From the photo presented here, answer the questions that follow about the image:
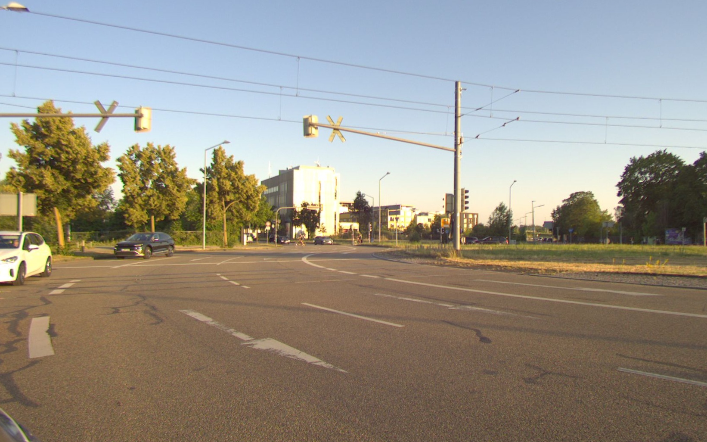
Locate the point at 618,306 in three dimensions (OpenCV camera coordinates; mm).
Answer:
(5069, 1599, 8036)

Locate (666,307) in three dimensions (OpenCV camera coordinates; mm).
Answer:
(5911, 1591, 7908)

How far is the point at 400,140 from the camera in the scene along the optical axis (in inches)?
800

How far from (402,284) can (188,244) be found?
47.7 m

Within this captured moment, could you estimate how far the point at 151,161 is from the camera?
3773 cm

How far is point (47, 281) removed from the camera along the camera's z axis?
14288mm

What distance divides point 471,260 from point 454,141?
19.2 feet

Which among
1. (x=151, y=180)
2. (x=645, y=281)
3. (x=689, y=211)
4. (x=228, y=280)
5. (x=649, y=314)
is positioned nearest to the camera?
(x=649, y=314)

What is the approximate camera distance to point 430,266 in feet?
58.7

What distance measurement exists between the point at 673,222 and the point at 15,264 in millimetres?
91422

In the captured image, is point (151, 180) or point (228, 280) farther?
point (151, 180)

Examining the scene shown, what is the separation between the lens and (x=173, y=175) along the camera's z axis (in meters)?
37.6

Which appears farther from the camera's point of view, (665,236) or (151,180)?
(665,236)

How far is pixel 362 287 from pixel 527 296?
4095mm

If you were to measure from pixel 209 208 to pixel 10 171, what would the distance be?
2150 centimetres

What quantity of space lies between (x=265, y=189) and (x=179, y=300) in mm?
40303

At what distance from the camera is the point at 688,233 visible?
235 ft

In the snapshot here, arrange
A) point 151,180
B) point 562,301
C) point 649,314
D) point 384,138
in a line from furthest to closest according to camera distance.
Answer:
point 151,180
point 384,138
point 562,301
point 649,314

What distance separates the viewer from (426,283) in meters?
12.1

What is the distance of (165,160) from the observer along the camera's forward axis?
3742 cm

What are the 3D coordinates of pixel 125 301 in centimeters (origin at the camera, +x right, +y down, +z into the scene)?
(-489, 170, 940)

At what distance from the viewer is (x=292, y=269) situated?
17663 mm

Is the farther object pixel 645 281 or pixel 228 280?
pixel 228 280
